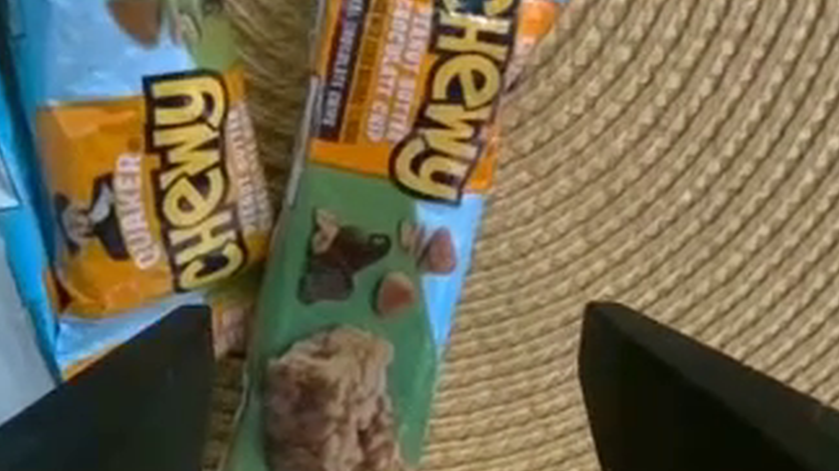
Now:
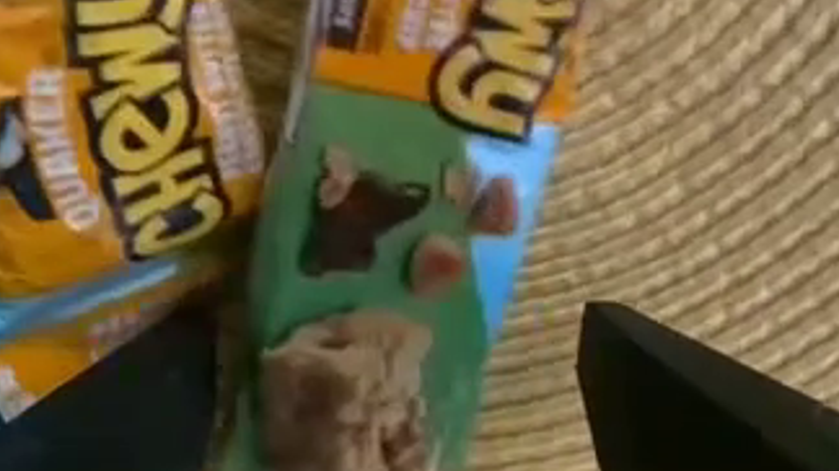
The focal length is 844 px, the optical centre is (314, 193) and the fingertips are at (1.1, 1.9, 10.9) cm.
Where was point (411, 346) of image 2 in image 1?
[379, 356]
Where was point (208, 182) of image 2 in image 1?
[233, 235]
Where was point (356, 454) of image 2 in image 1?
[338, 441]
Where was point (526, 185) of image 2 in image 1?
[459, 236]
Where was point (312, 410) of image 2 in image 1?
[305, 406]
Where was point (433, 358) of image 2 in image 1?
[396, 366]
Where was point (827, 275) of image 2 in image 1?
[699, 308]
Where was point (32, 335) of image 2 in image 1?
[101, 346]
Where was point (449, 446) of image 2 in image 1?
[408, 436]
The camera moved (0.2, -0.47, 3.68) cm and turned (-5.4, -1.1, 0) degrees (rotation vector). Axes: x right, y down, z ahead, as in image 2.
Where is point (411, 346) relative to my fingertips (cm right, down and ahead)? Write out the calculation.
Same point in image 1: (379, 356)
Lens distortion: small
Without the rotation = (379, 356) rotated by (5.4, 1.1, 0) degrees = (394, 275)
Parallax in y = 275 - 346 = -71 px
Pixels from centre = 275 - 193 = 82 px
Depth = (focal length · move down - pixels from centre · move ahead) / parallax = (844 · (-0.47) - 82 · 3.68) / (-71) = (-396.68 - 301.76) / (-71) = -698.44 / (-71) = 9.8 cm
Right of the camera = (x - centre x) · depth / focal length = (411 - 314) · 9.8 / 844 = 1.1 cm
Down from the camera = (y - centre y) · depth / focal length = (346 - 193) · 9.8 / 844 = 1.8 cm
Offset = (right, down, depth) - fingertips = (1.1, 1.8, 9.8) - (1.1, 1.9, 10.9) = (0.0, -0.1, -1.1) cm
Between the fingers? yes
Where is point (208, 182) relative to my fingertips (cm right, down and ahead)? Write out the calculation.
Same point in image 1: (233, 235)
Lens distortion: small
Without the rotation = (233, 235) rotated by (5.4, 1.1, 0) degrees = (249, 155)
Parallax in x = 249 - 208 = 41 px
Pixels from centre = 249 - 314 = -65 px
Depth = (focal length · move right - pixels from centre · move ahead) / parallax = (844 · 0.2 - (-65) · 3.68) / 41 = (168.8 - (-239.2)) / 41 = 408 / 41 = 10.0 cm
Right of the camera = (x - centre x) · depth / focal length = (208 - 314) · 10.0 / 844 = -1.3 cm
Down from the camera = (y - centre y) · depth / focal length = (182 - 193) · 10.0 / 844 = -0.1 cm
Offset = (right, down, depth) - fingertips = (-1.3, -0.1, 10.0) - (1.1, 1.9, 10.9) = (-2.4, -2.0, -0.9) cm
Between the fingers? no
